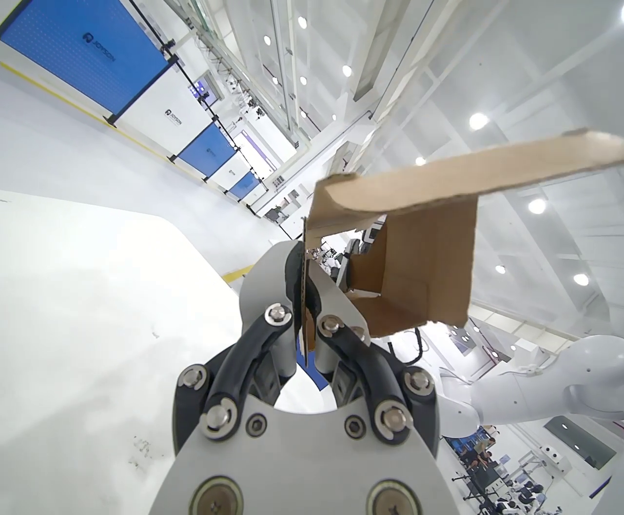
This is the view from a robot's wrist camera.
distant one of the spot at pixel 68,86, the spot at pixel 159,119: The spot at pixel 159,119
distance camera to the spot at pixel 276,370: 0.09 m
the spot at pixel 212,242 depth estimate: 3.10 m
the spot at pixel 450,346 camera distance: 6.63 m
